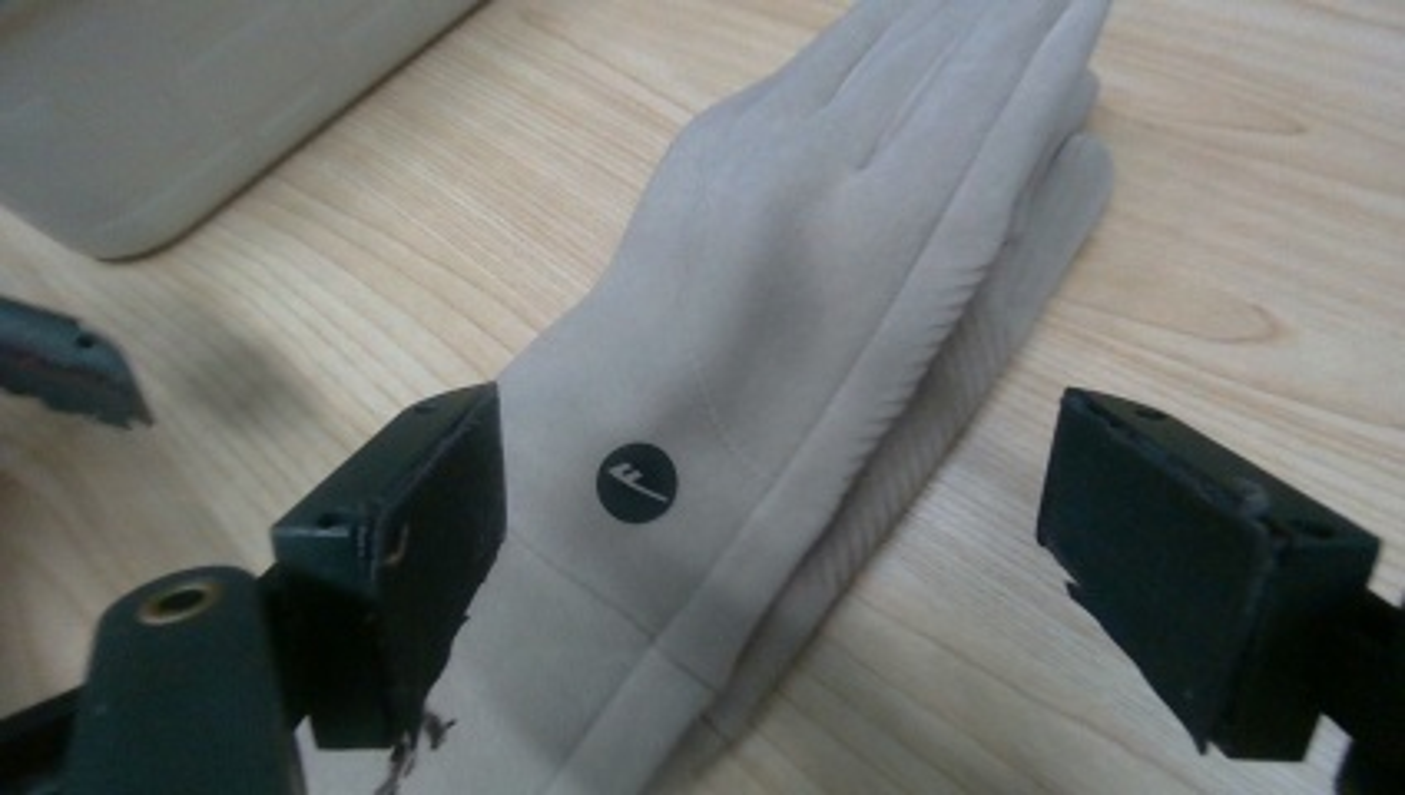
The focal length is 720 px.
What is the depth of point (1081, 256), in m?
0.173
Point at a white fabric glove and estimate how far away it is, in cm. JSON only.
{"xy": [710, 395], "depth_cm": 13.6}
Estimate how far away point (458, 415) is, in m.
0.085
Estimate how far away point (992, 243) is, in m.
0.142
